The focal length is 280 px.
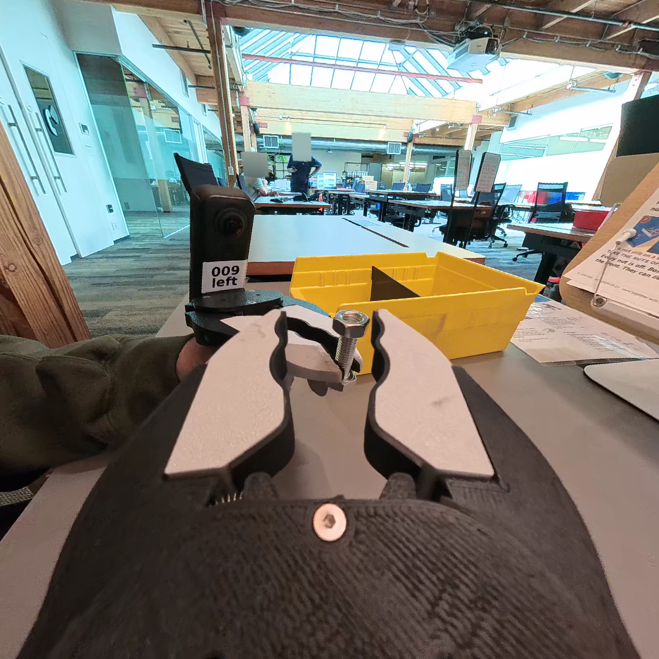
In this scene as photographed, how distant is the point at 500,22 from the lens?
399.2 centimetres

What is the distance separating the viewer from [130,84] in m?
4.156

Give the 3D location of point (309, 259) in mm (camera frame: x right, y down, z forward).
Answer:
(-33, -115, 455)

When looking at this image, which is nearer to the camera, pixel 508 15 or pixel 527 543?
pixel 527 543

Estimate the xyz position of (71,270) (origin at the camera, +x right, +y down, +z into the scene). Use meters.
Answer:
(-2.993, -0.682, 3.204)

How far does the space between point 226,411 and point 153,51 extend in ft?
22.582

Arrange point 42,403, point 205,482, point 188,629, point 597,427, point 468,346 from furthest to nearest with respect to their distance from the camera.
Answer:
point 468,346 → point 597,427 → point 42,403 → point 205,482 → point 188,629

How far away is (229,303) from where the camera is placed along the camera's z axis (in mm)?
206

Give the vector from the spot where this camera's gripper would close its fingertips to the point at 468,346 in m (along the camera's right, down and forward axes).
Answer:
(0.187, 0.030, 0.228)

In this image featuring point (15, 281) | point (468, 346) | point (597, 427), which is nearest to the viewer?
point (597, 427)

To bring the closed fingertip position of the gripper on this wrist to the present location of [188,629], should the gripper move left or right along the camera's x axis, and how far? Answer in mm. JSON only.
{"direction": "left", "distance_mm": 20}

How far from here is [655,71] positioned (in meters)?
4.546

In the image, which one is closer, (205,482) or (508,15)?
(205,482)

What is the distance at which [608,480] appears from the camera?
0.227m

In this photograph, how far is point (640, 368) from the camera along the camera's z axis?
0.368 m

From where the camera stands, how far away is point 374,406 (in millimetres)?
78

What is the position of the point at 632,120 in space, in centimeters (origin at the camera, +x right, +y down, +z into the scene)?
(137.4, -95.0, 125.6)

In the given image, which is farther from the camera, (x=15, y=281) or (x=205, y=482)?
(x=15, y=281)

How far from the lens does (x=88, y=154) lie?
3.868m

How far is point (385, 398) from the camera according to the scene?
0.080m

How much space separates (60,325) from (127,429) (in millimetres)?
650

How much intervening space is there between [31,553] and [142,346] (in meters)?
0.141

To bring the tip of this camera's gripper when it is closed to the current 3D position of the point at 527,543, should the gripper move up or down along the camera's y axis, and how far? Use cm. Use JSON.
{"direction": "down", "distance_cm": 4.7}

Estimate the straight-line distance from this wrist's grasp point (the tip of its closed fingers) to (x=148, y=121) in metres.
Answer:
6.470

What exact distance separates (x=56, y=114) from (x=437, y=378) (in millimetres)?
5332

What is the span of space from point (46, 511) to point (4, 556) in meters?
0.026

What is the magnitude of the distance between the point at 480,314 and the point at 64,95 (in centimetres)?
548.6
